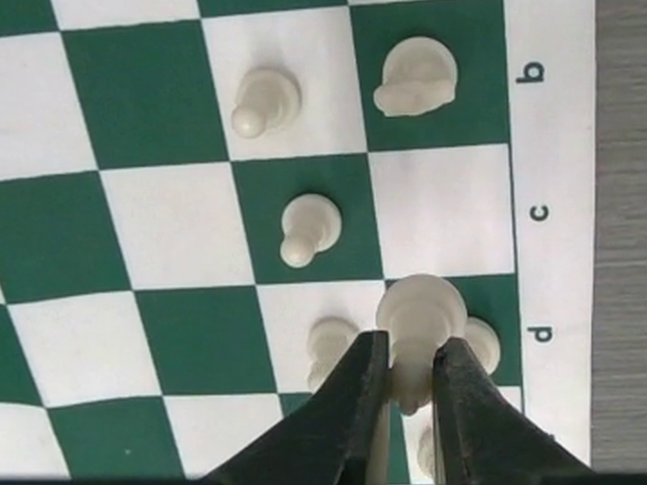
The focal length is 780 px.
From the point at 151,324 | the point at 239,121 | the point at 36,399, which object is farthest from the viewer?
the point at 36,399

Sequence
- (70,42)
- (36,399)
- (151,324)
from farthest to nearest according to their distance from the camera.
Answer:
(36,399) > (151,324) > (70,42)

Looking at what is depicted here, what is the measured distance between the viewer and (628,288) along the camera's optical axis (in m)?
0.206

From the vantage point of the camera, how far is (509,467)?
0.079 meters

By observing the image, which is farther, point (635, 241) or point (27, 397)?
point (27, 397)

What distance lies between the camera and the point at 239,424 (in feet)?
0.814

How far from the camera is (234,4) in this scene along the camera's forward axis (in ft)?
0.636

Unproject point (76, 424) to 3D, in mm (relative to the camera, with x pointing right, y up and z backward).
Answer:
(-78, -59, -259)

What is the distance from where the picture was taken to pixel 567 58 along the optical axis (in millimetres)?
183

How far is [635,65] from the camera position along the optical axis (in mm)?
182

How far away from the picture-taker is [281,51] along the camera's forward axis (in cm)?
19.6

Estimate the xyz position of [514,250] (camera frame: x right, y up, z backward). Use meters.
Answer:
(0.052, -0.002, -0.206)

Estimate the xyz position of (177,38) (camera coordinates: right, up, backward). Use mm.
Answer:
(-35, 51, -200)

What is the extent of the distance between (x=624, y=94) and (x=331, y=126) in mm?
74

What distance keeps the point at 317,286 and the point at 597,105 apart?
0.298 ft

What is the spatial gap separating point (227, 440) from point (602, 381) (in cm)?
11.8

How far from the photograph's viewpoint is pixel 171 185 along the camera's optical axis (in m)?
0.217

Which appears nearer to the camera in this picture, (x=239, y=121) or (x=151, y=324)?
(x=239, y=121)

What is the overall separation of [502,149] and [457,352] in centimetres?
8.6

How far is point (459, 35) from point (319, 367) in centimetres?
10.4

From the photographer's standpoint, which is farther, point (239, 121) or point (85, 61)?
point (85, 61)

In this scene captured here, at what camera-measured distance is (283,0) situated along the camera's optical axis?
0.627 feet

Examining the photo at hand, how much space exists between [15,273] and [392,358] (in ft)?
0.451
